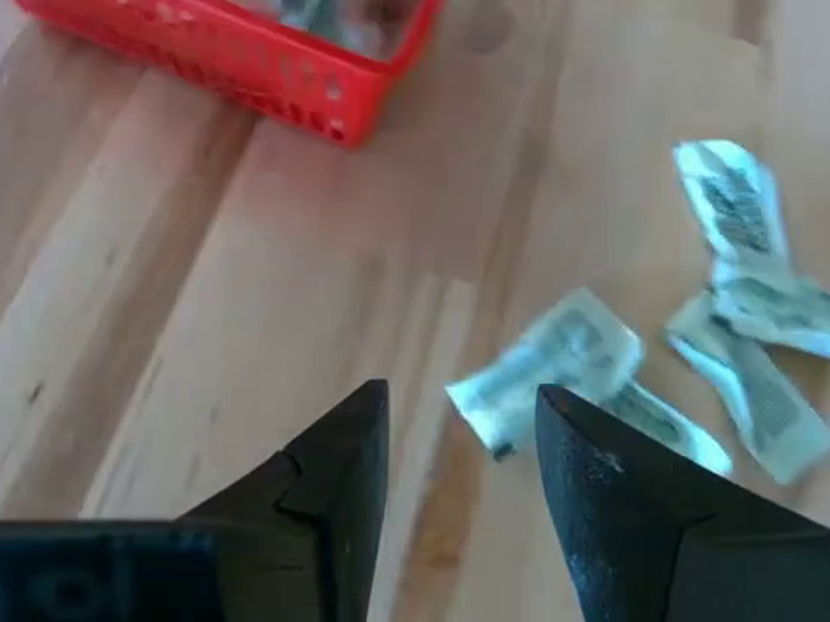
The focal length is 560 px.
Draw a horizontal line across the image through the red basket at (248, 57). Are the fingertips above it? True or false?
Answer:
False.
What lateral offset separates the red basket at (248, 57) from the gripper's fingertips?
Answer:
5.8 centimeters left.
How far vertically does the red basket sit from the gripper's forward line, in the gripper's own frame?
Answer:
7.0 centimeters up.
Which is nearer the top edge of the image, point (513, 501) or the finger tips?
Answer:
The finger tips.
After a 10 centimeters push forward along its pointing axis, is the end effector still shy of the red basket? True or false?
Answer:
False.
